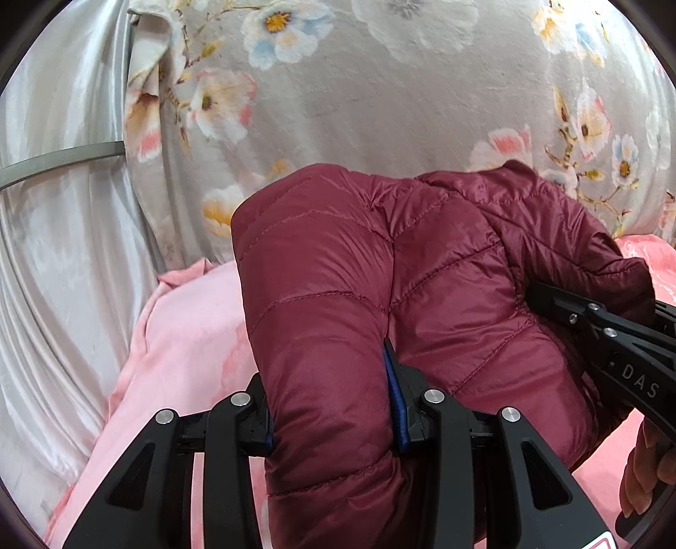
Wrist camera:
- the spot at (x=365, y=425) distance to camera: 0.083 m
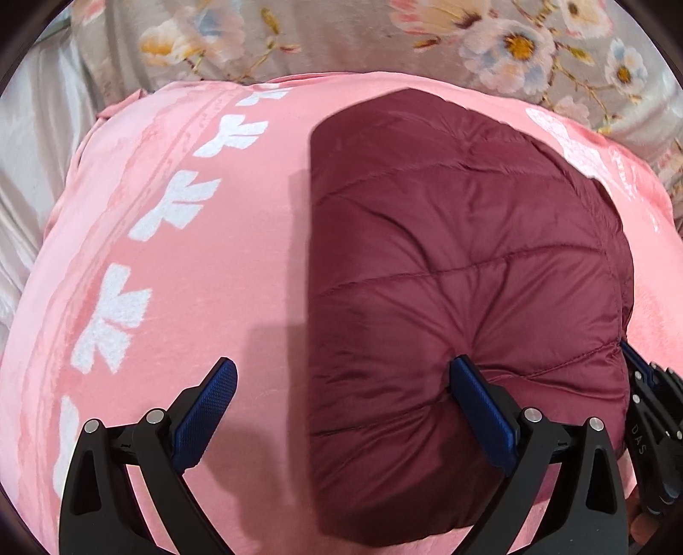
- the spot at (x=380, y=413) distance to camera: 0.100 m
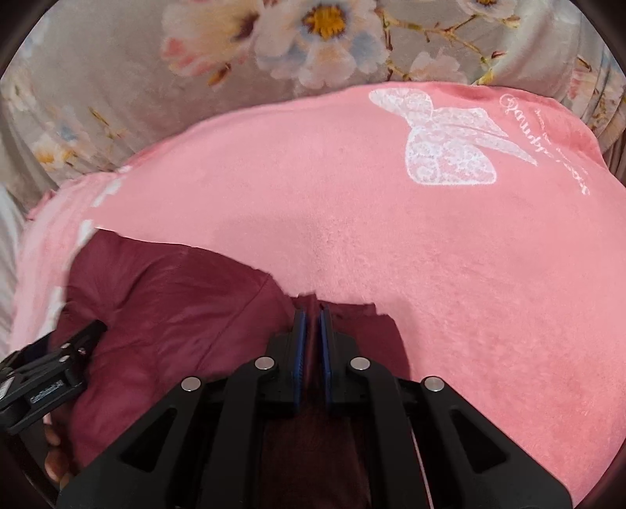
- the spot at (x=440, y=301) distance to camera: 0.137 m
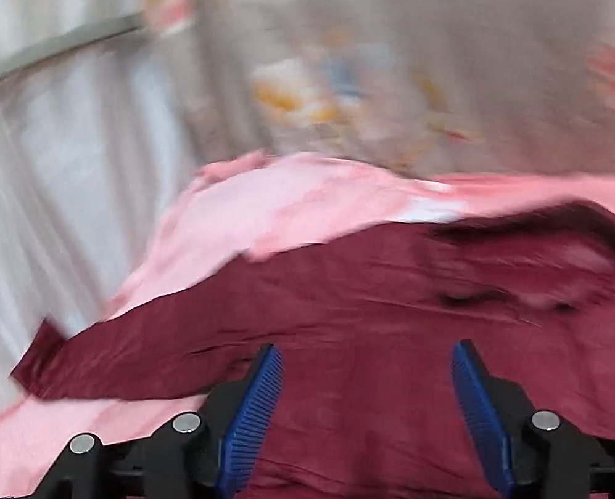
- the spot at (x=44, y=201) distance to camera: 0.518 m
